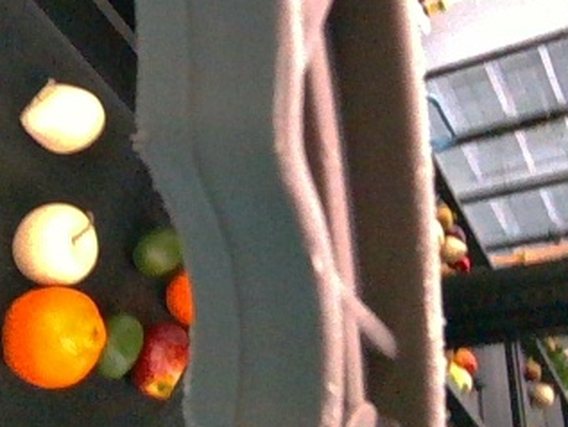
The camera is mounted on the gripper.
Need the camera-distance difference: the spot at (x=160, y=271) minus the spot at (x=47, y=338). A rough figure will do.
~24 centimetres
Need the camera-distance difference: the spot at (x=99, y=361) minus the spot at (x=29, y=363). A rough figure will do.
~11 centimetres
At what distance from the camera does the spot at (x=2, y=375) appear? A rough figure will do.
~66 centimetres
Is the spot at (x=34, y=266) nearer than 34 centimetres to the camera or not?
No
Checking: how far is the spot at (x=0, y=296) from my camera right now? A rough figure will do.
~67 centimetres
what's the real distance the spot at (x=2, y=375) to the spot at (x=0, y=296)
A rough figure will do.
~7 centimetres
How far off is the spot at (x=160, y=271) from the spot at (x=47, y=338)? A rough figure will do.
~25 centimetres
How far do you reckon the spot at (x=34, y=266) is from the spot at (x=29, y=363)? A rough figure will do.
~10 centimetres
